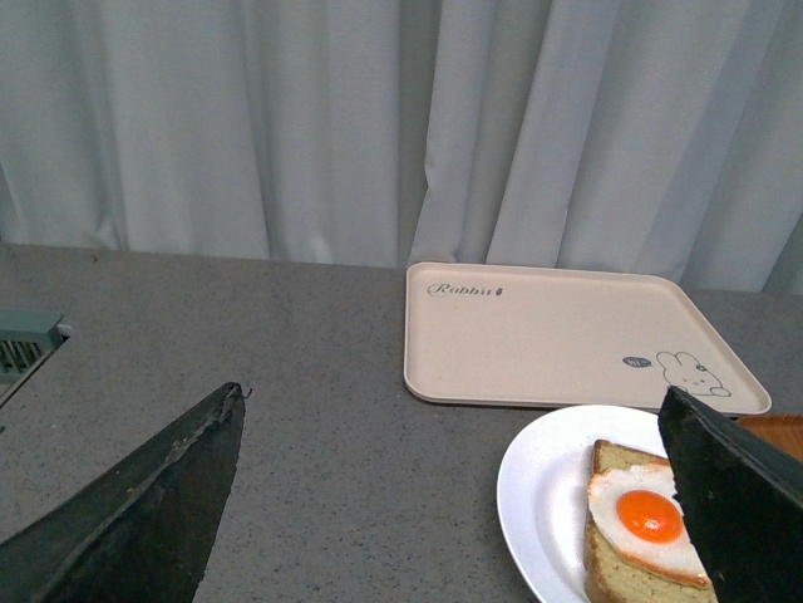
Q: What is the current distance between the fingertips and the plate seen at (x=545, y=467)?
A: approximately 34.2cm
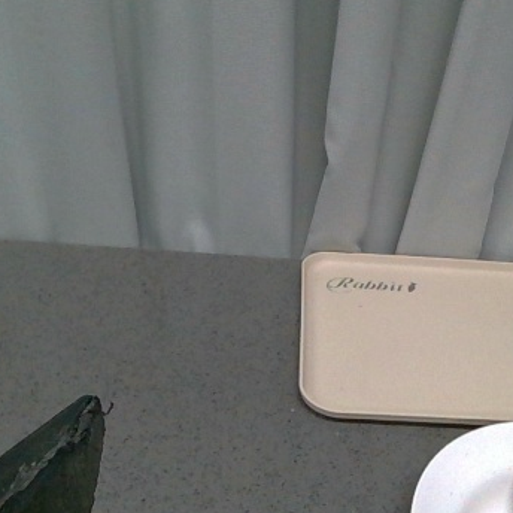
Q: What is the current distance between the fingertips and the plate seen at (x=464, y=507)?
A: approximately 34.0cm
